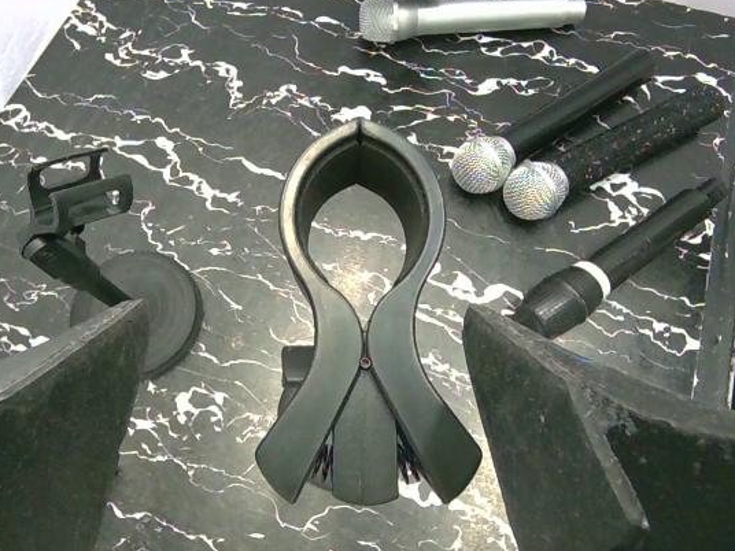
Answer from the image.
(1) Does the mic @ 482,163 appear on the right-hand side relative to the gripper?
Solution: Yes.
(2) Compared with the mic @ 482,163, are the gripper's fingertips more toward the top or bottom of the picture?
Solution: The gripper's fingertips are closer to the bottom edge than the mic @ 482,163.
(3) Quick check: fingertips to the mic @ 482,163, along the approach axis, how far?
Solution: Only counting the approach direction, the mic @ 482,163 is forward of the fingertip plane by 10.8 in.
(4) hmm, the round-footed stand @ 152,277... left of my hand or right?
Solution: From the hand's current position, the round-footed stand @ 152,277 is to the left.
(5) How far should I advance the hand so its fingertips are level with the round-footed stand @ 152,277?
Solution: The forward offset of the round-footed stand @ 152,277 from the gripper's fingertips along the gripper's axis is 7.9 in.
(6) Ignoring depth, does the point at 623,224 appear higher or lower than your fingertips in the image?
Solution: In the image, the point at 623,224 appears higher than the fingertips.
